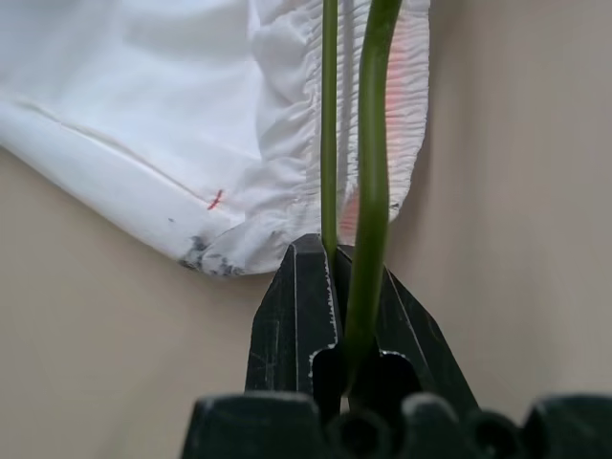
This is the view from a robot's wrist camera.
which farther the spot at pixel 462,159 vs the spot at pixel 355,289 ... the spot at pixel 462,159
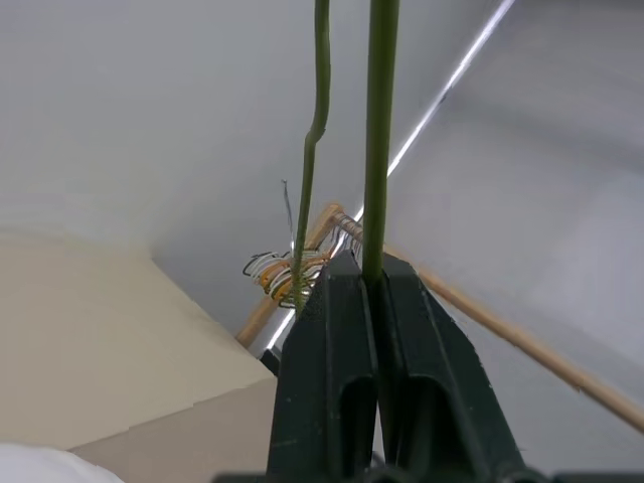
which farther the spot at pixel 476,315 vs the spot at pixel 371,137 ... the spot at pixel 476,315
